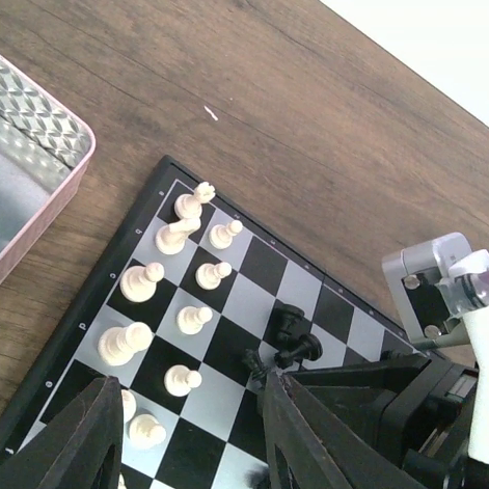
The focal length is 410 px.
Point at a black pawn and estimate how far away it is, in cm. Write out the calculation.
Location: (306, 348)
Endpoints: (276, 364), (320, 342)
Size in the image = sqrt((320 - 276)**2 + (364 - 342)**2) = 49 px
Actual size ~ 3.0 cm
Distance = focal length * actual size / size in the image = 410 * 3.0 / 49 = 25.1 cm
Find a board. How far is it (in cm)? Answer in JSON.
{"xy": [212, 452], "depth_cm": 21.6}
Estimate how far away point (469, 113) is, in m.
0.531
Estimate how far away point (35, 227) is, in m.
0.198
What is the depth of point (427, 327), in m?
0.153
